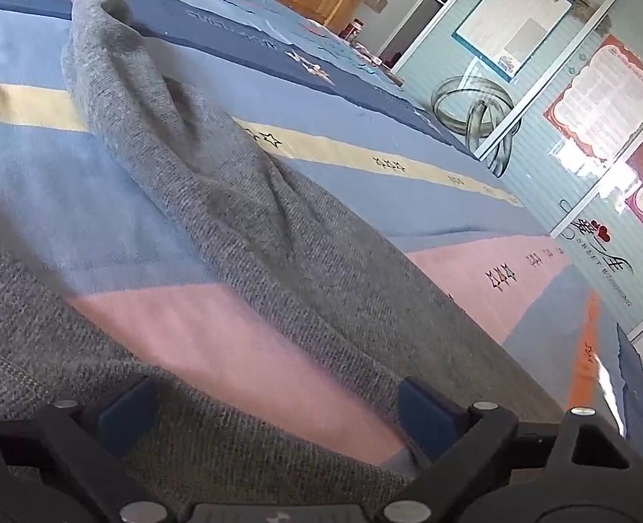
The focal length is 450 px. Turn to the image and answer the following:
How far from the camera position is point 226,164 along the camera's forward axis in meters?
0.288

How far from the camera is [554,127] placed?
2078mm

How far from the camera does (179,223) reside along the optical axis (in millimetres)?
228

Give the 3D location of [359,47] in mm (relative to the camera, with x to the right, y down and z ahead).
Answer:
(197, -1000, 1937)

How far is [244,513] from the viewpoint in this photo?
2.36 inches

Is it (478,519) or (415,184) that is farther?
(415,184)

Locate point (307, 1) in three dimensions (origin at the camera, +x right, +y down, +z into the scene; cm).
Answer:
(-3.3, -99.0, 151.1)

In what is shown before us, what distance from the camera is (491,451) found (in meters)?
0.081

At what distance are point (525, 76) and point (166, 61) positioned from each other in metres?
2.257

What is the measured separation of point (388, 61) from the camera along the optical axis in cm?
250.1

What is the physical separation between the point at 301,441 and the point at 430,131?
1.153 meters

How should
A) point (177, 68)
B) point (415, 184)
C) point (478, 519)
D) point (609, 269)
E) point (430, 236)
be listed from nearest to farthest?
1. point (478, 519)
2. point (177, 68)
3. point (430, 236)
4. point (415, 184)
5. point (609, 269)

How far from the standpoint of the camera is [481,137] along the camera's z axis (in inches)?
90.43

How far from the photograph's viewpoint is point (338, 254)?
30.1cm

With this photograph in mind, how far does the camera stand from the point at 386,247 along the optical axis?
0.352 metres

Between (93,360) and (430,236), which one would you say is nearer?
(93,360)

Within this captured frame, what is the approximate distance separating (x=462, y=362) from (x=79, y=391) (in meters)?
0.257

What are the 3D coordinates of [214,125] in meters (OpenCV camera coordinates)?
(-0.078, -0.101, 0.316)

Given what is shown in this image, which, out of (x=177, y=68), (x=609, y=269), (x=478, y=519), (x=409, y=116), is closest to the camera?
(x=478, y=519)

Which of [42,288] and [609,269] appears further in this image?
[609,269]

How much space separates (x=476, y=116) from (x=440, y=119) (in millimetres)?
212

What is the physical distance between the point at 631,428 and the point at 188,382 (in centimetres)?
74.1

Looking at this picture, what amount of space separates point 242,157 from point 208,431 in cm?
19.7
